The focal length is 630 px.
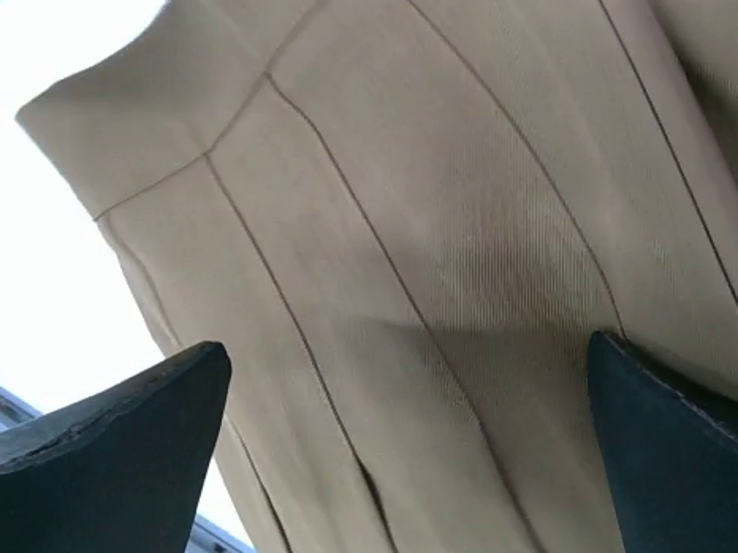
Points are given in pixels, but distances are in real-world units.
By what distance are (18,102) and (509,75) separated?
0.30 m

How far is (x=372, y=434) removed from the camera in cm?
19.2

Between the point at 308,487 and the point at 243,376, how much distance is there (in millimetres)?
45

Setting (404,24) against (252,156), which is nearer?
(404,24)

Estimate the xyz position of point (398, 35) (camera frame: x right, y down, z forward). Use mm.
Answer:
(7, -59, 153)

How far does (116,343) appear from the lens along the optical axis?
13.63 inches

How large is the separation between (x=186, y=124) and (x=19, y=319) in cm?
29.6

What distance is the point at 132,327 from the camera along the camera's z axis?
0.33 metres

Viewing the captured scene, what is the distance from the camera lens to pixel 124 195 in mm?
222

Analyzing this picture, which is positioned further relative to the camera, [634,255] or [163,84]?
[163,84]

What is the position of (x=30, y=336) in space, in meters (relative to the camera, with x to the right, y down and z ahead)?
(-0.220, 0.039, 0.428)

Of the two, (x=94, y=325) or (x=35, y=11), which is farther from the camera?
(x=94, y=325)

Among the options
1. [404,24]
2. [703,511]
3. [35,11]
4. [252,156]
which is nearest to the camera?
[703,511]

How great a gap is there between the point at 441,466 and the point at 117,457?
0.10 metres

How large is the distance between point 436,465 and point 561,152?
3.83 inches

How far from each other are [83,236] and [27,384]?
17.8 cm

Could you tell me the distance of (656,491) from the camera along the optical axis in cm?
10.2

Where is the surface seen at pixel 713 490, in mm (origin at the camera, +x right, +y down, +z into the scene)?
(47, 29, 81)

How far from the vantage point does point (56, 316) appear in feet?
1.28

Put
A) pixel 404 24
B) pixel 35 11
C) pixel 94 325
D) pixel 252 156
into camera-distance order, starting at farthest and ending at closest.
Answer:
pixel 94 325
pixel 35 11
pixel 252 156
pixel 404 24

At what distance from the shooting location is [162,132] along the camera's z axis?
20.6cm

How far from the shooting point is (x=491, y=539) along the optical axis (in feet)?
0.59

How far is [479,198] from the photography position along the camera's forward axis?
15.2 centimetres
